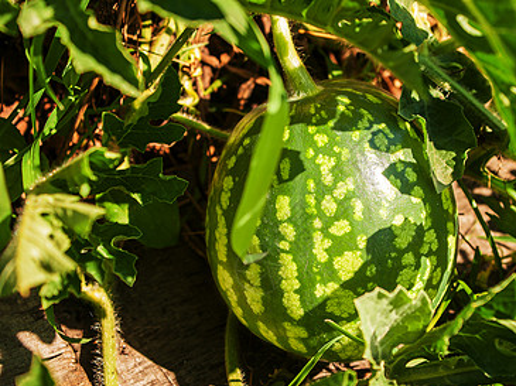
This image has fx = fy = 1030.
(1) Checking: how far is the watermelon stem at pixel 235,376 from my camera right now? (in m) Tell me briefly.
Solution: Approximately 0.665m.
(2) How far from the camera would you say the watermelon at pixel 331,219 is? (in m) Tell me briefly.
Solution: Depth: 0.594m.
(3) How far back from the lens is the watermelon leaf at pixel 441,135? (in m) Answer in a sentence.
Solution: That's 0.600m.
